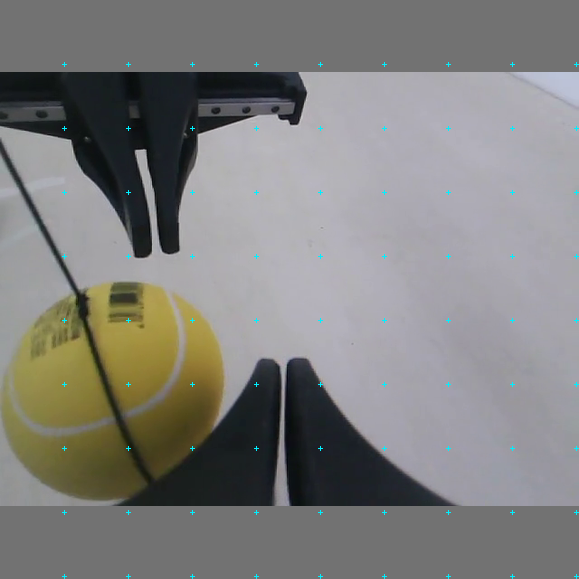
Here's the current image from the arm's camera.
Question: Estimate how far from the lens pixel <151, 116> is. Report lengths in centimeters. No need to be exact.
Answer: 15 centimeters

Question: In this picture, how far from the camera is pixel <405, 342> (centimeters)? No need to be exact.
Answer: 31 centimeters

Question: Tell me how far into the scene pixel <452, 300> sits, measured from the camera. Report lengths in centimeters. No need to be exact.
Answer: 34 centimeters

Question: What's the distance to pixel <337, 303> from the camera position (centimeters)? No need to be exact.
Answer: 34 centimeters

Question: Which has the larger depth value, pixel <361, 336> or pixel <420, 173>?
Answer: Pixel <420, 173>

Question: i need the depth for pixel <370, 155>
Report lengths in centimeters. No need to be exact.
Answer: 51 centimeters

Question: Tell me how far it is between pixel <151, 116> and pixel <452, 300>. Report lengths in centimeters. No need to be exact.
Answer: 26 centimeters

